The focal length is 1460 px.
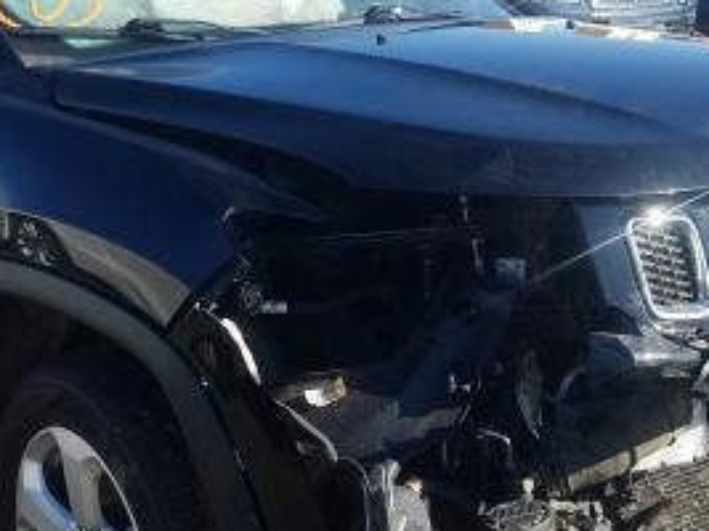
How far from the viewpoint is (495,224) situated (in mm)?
2552

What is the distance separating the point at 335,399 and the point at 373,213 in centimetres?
33

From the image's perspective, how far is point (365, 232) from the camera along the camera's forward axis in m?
2.55

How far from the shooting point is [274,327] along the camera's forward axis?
2.55m

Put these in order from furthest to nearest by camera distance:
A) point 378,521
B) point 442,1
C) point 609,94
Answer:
1. point 442,1
2. point 609,94
3. point 378,521

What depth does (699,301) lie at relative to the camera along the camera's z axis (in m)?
2.53

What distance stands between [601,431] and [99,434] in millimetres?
937

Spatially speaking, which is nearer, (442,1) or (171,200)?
(171,200)

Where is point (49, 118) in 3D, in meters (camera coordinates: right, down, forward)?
(-0.62, -0.30, 2.95)

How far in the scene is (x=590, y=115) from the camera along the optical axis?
8.59 feet

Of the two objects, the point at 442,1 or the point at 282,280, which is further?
the point at 442,1

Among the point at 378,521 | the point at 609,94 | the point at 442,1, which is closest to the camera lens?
the point at 378,521

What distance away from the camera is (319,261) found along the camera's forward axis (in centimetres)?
259

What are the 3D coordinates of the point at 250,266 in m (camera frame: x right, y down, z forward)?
(-0.18, 0.00, 2.51)

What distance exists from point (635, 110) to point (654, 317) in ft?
1.31

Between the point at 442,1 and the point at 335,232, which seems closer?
the point at 335,232

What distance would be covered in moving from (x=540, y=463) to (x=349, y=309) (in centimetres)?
44

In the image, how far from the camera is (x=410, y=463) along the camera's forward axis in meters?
2.43

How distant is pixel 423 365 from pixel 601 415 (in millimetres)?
323

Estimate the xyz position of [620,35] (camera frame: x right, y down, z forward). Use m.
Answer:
(0.61, -0.53, 3.41)

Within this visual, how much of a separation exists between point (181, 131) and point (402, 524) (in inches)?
34.7

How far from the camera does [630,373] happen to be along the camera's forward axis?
2.40 metres

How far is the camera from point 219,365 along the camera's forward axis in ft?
8.25
